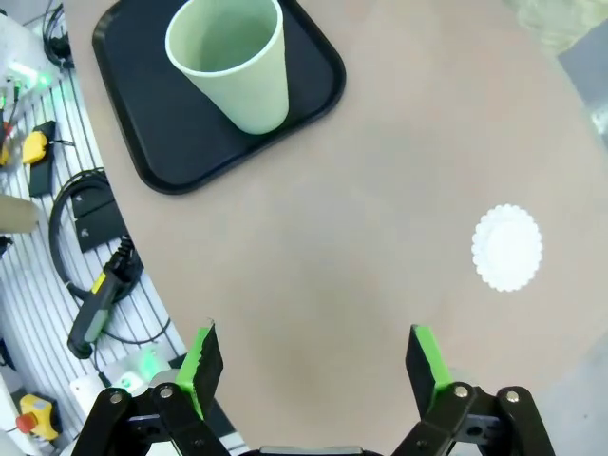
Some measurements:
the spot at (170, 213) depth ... 36.5 centimetres
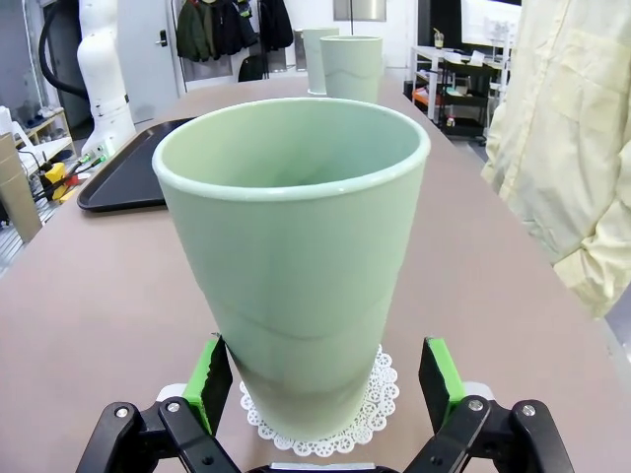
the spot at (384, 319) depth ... 12.0 centimetres
